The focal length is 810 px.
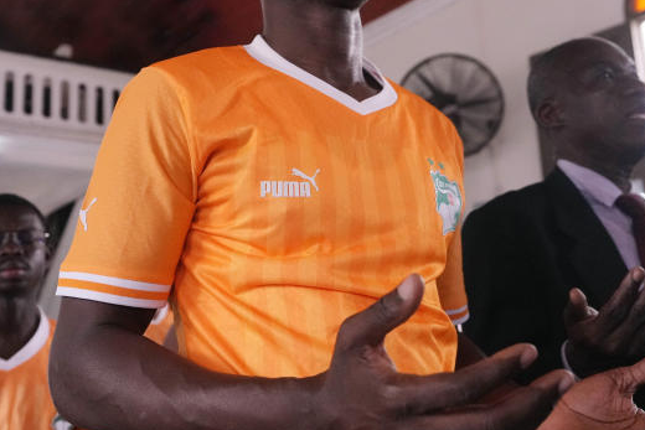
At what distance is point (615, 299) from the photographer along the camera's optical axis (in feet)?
2.96

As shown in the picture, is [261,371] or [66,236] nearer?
[261,371]

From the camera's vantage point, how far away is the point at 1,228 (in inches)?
80.6

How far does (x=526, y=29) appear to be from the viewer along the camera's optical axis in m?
5.17

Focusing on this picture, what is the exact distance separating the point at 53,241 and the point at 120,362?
5.73 feet

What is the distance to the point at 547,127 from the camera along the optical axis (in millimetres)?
1787

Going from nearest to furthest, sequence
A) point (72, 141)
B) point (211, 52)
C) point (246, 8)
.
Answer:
point (211, 52) < point (246, 8) < point (72, 141)

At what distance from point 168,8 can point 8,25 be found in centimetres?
275

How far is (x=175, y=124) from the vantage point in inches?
31.4

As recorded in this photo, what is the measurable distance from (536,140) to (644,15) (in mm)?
993

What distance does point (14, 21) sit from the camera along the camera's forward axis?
28.9 feet

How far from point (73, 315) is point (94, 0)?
7.45 meters

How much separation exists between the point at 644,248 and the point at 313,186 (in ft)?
3.12

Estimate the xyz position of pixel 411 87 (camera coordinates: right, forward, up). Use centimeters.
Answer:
(63, 564, 90)

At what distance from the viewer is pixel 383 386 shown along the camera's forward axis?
0.59m

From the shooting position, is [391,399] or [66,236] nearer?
[391,399]

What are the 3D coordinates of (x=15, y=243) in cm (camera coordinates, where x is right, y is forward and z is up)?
(-76, 204, -7)

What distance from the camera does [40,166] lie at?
8.26 metres

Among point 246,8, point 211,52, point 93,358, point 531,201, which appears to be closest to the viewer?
point 93,358

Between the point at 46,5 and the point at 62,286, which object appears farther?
the point at 46,5

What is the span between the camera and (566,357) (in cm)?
105

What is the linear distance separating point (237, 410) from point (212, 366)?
0.42ft

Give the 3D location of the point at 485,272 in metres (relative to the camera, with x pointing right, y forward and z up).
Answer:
(0.30, 1.45, -0.10)
